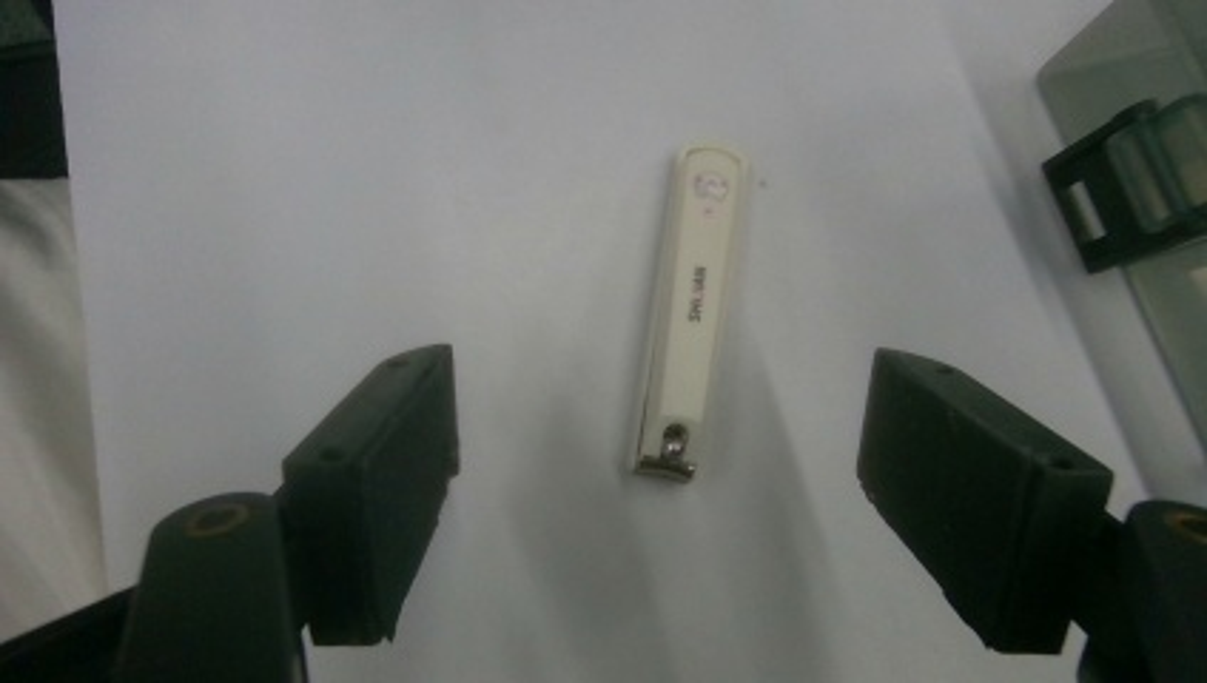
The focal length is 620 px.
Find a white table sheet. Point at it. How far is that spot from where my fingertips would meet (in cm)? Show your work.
Where the fingertips would meet: pixel (651, 377), depth ≈ 11.2 cm
White table sheet: pixel (354, 186), depth ≈ 13.0 cm
Forward = object depth - fingertip depth = 13.0 - 11.2 = 1.8 cm
Right of the fingertips ≈ -6.1 cm
Down from the fingertips ≈ -3.9 cm
Straight-line distance = √(forward² + right² + down²) = √(1.8² + (-6.1)² + (-3.9)²) = 7.5 cm
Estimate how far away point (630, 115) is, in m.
0.137
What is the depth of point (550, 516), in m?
0.119
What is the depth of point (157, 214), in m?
0.127
